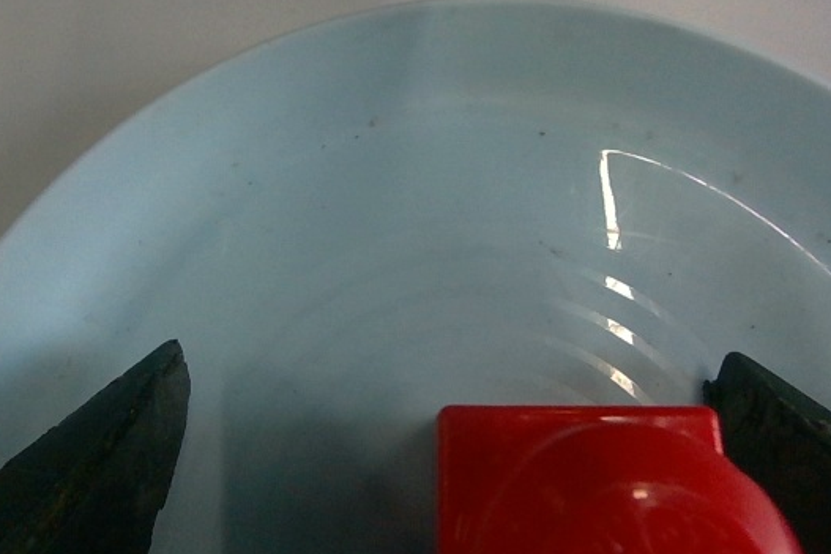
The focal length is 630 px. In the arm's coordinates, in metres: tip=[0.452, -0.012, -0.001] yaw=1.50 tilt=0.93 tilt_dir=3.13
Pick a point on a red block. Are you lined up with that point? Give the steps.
Red block: pixel (603, 505)
Where the gripper would land if lowered vertically: (450, 371)
Offset right in the picture ≈ 0.015 m
Offset up in the picture ≈ -0.020 m
Picture right, in the arm's axes = (cos(yaw), sin(yaw)) = (cos(1.50), sin(1.50)) = (0.071, 0.997)
Picture up, in the arm's axes = (-sin(yaw), cos(yaw)) = (-0.997, 0.071)
Move = offset right × picture right + offset up × picture up = 0.015 × (0.071, 0.997) + (-0.020) × (-0.997, 0.071) = (0.021, 0.014) m
New position = tip + move = (0.452, -0.012) + (0.021, 0.014) = (0.473, 0.002) m
Length of the move = √(0.021² + 0.014²) = 0.025 m
Lined up (within 0.02 m)? 0.025 ≥ 0.02, so no
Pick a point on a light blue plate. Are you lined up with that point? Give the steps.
Light blue plate: pixel (350, 228)
Where the gripper would land if lowered vertically: (450, 371)
Offset right in the picture ≈ -0.017 m
Offset up in the picture ≈ 0.026 m
Picture right, in the arm's axes = (cos(yaw), sin(yaw)) = (cos(1.50), sin(1.50)) = (0.071, 0.997)
Picture up, in the arm's axes = (-sin(yaw), cos(yaw)) = (-0.997, 0.071)
Move = offset right × picture right + offset up × picture up = -0.017 × (0.071, 0.997) + 0.026 × (-0.997, 0.071) = (-0.027, -0.015) m
New position = tip + move = (0.452, -0.012) + (-0.027, -0.015) = (0.425, -0.027) m
Length of the move = √((-0.027)² + (-0.015)²) = 0.031 m
Lined up (within 0.02 m)? 0.031 ≥ 0.02, so no
